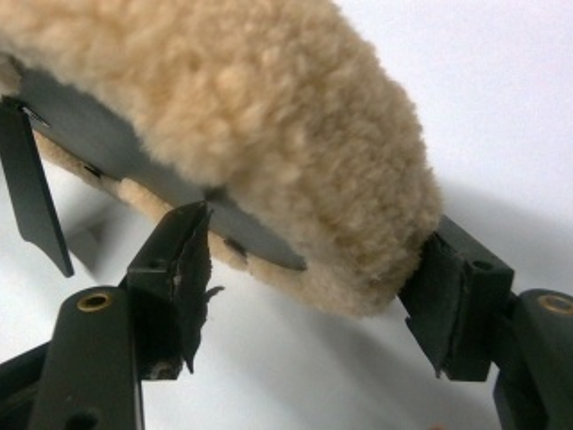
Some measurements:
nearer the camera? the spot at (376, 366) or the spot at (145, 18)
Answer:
spot at (145, 18)
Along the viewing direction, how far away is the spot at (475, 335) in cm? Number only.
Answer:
7.4
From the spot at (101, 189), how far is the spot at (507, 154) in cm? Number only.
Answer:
18.9
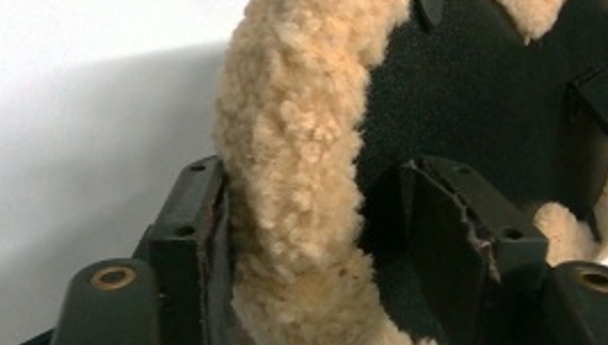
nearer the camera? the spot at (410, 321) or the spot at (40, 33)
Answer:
spot at (410, 321)
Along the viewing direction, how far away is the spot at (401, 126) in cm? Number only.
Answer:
10.6
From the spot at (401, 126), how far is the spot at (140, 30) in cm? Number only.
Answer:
11.0
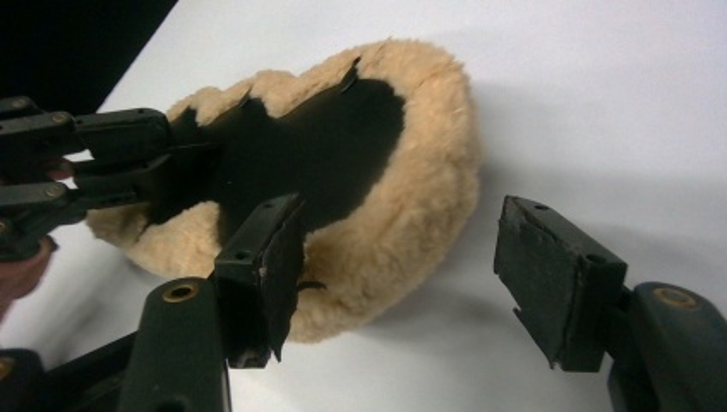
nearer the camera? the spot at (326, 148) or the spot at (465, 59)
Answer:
spot at (326, 148)
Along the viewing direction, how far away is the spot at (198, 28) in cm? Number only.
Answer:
45.2
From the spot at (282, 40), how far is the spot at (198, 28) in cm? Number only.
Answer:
19.8
